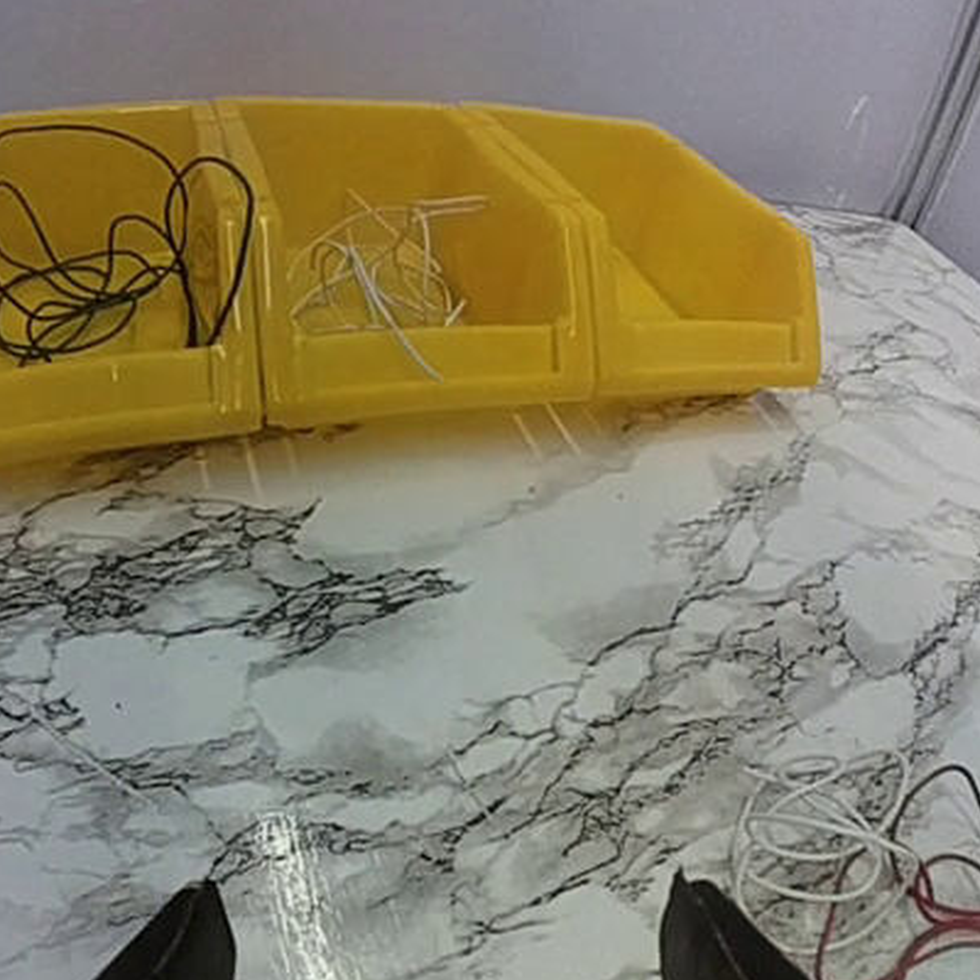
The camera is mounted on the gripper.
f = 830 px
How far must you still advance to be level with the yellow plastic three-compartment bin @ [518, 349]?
Around 22.1 cm to go.
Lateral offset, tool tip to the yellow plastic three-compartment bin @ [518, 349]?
From here, 2.6 cm right.
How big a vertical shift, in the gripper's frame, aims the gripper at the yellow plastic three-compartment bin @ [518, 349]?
About 1.5 cm up.
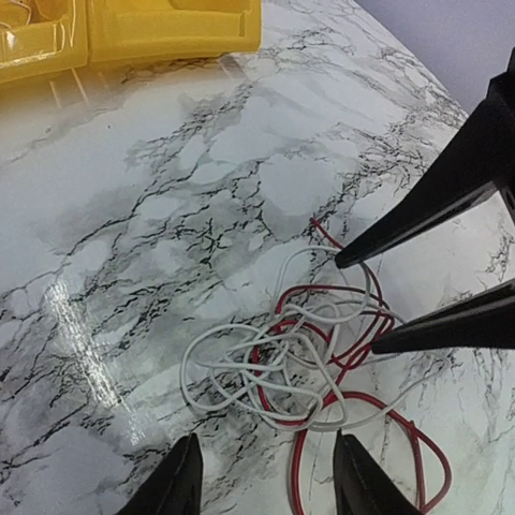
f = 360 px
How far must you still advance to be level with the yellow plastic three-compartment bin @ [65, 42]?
Around 11.4 cm to go.
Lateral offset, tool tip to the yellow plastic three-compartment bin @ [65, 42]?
From here, 10.2 cm left.
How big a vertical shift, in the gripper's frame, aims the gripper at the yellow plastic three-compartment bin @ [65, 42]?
About 13.1 cm up.
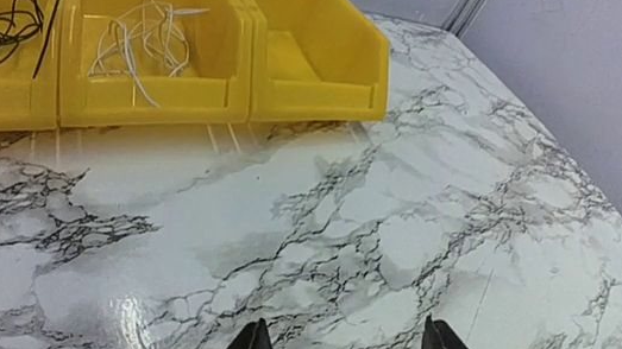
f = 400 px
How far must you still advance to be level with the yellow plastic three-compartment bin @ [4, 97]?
Around 9.3 cm to go.
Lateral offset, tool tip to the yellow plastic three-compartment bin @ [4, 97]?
From here, 18.4 cm left.
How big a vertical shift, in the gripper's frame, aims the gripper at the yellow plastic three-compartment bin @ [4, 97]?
About 3.6 cm up.
